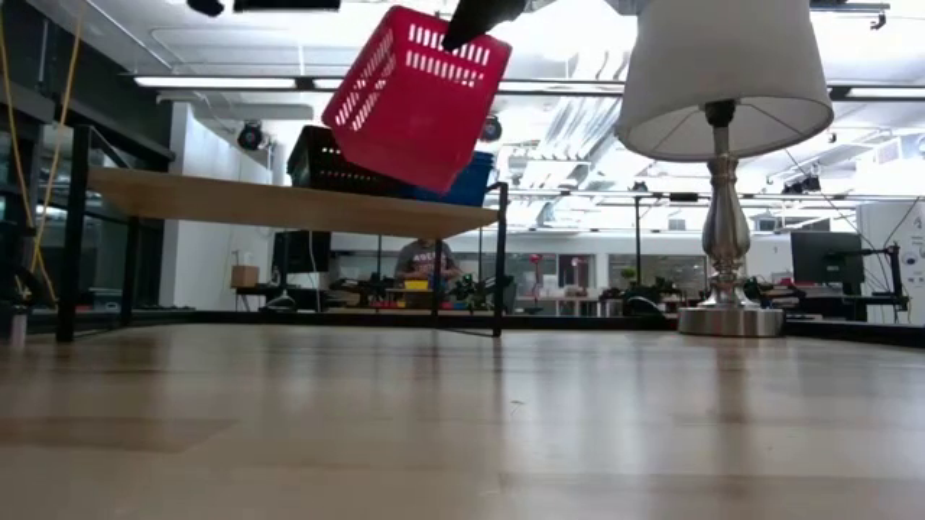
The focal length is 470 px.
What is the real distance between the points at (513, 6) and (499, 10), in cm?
1.0
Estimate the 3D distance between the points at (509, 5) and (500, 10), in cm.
0.7
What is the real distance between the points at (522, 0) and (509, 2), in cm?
0.8
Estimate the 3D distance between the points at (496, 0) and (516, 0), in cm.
1.3
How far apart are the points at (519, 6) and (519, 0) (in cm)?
0.4
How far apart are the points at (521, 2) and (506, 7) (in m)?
0.010
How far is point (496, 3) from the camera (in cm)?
31.1
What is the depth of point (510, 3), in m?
0.309
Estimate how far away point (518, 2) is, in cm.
30.7
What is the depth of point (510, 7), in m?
0.310
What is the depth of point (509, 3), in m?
0.309
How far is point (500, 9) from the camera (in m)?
0.312
